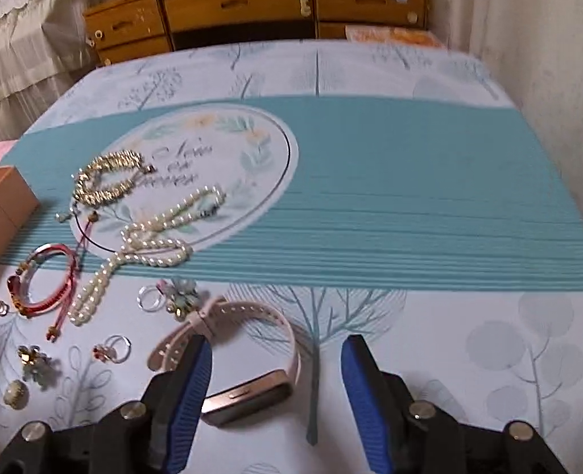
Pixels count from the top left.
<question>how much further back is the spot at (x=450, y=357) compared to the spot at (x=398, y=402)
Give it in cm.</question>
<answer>Approximately 7.7 centimetres</answer>
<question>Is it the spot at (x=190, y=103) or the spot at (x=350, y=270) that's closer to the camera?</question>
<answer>The spot at (x=350, y=270)</answer>
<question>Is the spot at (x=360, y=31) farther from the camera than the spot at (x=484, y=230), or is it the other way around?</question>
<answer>The spot at (x=360, y=31)</answer>
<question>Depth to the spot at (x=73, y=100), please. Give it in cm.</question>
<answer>Approximately 43.8 centimetres</answer>
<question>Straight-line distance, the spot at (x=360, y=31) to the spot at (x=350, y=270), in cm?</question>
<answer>Approximately 82.8 centimetres</answer>
